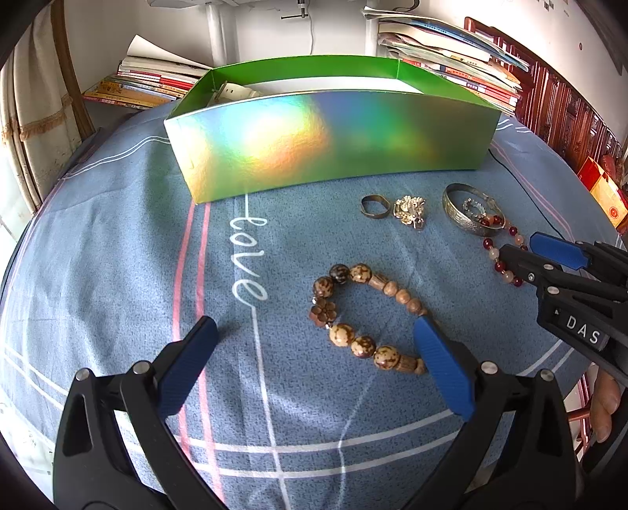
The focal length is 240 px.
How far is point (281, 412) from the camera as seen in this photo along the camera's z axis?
8.9 centimetres

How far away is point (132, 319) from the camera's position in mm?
112

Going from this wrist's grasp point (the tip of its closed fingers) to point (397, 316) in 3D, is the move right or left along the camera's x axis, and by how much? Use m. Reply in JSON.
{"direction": "right", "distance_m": 0.044}

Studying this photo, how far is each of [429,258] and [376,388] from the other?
0.085m

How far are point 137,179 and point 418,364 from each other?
0.283 metres

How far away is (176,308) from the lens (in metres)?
0.118

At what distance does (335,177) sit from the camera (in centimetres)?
17.8

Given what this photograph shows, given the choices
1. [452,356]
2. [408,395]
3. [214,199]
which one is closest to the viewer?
[452,356]

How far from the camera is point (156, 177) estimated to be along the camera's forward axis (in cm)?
19.4

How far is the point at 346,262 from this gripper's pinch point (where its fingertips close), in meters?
0.034

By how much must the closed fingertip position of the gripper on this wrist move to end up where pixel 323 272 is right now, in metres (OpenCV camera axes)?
(0.006, -0.022, 0.004)

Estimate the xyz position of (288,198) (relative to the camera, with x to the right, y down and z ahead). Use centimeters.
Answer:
(-1.8, -3.6, 17.0)

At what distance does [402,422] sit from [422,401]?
0.014 metres

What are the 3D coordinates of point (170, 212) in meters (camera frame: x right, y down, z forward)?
(-0.113, -0.029, 0.165)

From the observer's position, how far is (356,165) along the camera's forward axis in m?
0.172

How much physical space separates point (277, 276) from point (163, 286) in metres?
0.073

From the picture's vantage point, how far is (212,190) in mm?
160

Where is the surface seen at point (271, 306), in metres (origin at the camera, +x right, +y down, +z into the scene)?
(-0.022, 0.030, 0.122)

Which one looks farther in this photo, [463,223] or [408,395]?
[463,223]

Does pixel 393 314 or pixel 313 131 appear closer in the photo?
pixel 393 314

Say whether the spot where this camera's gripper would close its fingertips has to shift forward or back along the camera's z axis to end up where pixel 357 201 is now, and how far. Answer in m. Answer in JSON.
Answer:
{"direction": "forward", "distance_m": 0.038}

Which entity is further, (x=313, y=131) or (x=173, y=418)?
(x=313, y=131)

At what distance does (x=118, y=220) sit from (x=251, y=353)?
0.576 feet

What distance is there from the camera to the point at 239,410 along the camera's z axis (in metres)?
0.088

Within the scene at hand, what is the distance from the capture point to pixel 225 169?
0.149 meters

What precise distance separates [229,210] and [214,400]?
0.127 metres

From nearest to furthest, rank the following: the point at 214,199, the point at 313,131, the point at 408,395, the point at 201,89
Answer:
the point at 408,395, the point at 313,131, the point at 214,199, the point at 201,89
